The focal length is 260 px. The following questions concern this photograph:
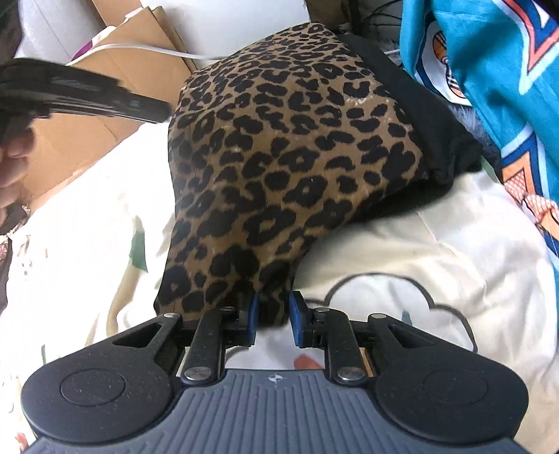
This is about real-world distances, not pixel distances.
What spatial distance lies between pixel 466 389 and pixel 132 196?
372 mm

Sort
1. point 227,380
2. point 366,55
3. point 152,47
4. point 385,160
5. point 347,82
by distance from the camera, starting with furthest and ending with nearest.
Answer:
point 152,47, point 366,55, point 347,82, point 385,160, point 227,380

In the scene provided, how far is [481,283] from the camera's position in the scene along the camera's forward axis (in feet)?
0.426

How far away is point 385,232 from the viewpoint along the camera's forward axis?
0.572ft

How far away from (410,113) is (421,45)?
111 millimetres

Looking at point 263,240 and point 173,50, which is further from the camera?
point 173,50

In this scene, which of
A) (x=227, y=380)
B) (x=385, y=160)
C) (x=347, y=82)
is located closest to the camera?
(x=227, y=380)

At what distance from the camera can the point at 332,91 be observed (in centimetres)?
19.6

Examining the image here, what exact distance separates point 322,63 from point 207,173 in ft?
0.533

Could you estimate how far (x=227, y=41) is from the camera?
32.1 cm

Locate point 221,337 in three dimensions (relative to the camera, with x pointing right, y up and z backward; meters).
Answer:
(-0.017, -0.031, -0.075)

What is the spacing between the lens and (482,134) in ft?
0.620

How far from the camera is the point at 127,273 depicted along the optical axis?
0.742 ft

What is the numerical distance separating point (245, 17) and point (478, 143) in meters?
0.363

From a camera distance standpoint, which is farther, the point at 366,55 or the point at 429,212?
the point at 366,55

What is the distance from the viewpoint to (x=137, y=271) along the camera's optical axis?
229 millimetres

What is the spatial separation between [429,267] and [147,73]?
472mm

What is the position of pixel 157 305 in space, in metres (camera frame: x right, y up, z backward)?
(-0.087, -0.051, -0.173)

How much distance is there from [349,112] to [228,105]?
10.1 cm

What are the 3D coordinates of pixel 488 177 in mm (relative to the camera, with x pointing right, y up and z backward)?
(191, 53, -171)

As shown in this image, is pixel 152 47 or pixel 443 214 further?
pixel 152 47

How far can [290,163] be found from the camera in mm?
175

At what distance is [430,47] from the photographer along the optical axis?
191 millimetres
